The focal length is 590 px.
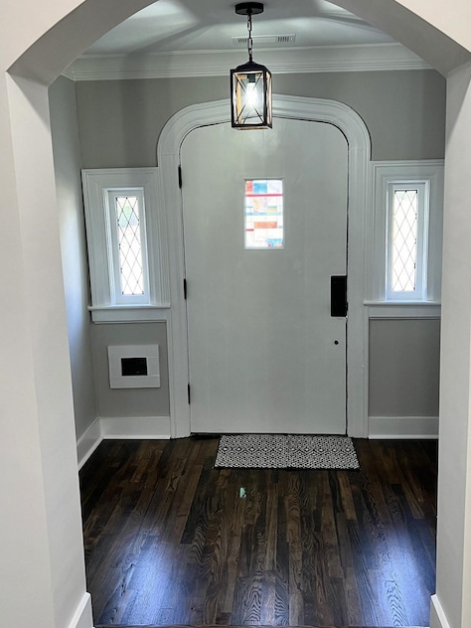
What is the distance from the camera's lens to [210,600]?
7.81ft

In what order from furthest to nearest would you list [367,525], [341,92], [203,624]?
[341,92] → [367,525] → [203,624]

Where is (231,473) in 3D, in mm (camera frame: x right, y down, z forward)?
(-25, 933, 3474)

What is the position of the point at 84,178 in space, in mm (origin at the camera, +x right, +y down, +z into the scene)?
(-949, -858, 3694)

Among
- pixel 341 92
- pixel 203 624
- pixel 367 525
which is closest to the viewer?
pixel 203 624

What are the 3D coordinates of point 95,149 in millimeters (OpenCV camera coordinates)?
(-879, -1038, 3681)

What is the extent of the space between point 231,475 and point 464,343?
206 centimetres

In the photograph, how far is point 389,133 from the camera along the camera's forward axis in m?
3.50

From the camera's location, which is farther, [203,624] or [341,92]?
[341,92]

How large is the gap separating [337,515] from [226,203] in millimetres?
1923

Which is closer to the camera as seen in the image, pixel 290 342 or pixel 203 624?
pixel 203 624

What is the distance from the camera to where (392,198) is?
11.7 feet

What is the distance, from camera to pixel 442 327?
195 cm

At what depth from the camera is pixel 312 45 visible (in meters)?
3.37

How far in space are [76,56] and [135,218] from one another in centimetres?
198

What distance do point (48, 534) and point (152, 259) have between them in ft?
7.07

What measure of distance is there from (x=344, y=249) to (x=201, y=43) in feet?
4.86

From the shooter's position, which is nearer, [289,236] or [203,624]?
[203,624]

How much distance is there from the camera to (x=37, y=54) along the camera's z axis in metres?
1.64

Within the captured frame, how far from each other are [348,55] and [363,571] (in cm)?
278

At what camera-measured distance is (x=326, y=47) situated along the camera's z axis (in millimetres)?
3398

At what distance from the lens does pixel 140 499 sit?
323cm

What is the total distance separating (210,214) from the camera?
3.68 metres
